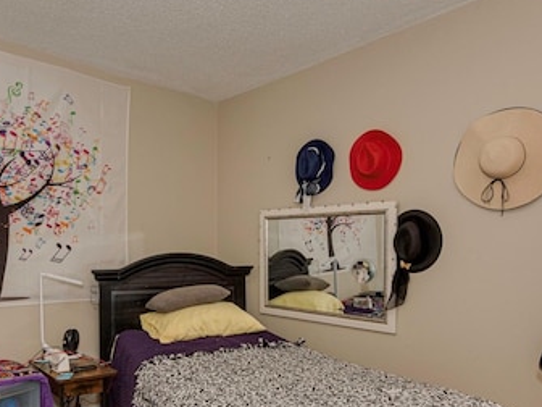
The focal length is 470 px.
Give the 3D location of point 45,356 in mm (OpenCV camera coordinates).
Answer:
(-1328, 898, 2592)

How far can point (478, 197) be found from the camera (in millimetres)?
2522

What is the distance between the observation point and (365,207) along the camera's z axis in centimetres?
296

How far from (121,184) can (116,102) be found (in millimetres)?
582

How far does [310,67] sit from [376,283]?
157 cm

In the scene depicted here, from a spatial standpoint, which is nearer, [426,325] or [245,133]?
[426,325]

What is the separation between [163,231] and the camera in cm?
362

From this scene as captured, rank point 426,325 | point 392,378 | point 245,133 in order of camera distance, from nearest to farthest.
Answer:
point 392,378 < point 426,325 < point 245,133

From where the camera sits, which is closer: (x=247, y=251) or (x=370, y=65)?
(x=370, y=65)

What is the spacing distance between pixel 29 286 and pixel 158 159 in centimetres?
136

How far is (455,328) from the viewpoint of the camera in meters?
2.54

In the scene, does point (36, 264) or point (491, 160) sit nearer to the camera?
point (491, 160)

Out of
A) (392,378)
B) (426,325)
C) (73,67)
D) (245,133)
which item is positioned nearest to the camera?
(392,378)

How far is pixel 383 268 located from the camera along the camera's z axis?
2832mm

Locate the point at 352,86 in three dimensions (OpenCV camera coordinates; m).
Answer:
(0.50, -0.72, 3.16)

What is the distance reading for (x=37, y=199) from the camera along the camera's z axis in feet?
9.47

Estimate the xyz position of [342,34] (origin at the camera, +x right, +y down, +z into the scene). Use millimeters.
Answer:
(413, -983, 2991)

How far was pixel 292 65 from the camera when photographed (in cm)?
343

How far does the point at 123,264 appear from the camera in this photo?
332 centimetres

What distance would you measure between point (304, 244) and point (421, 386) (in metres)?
1.42

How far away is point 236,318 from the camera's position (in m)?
3.11

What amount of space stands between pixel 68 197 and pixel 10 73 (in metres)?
0.81

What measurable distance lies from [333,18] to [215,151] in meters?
1.63
